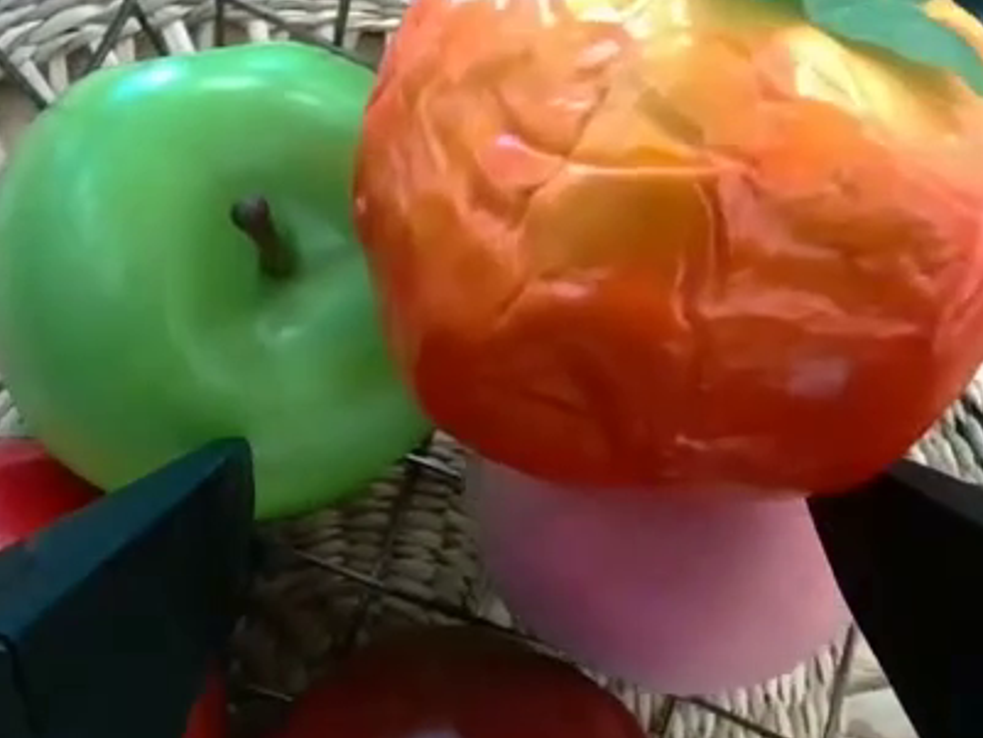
Can you tell how far the orange-red tomato at <702, 229> is from the camera in meters? Answer: About 0.069 meters
Lining up with the orange-red tomato at <702, 229> — what's the left/right and up/down move for the gripper in meters? Answer: Right 0.009 meters; up 0.041 meters
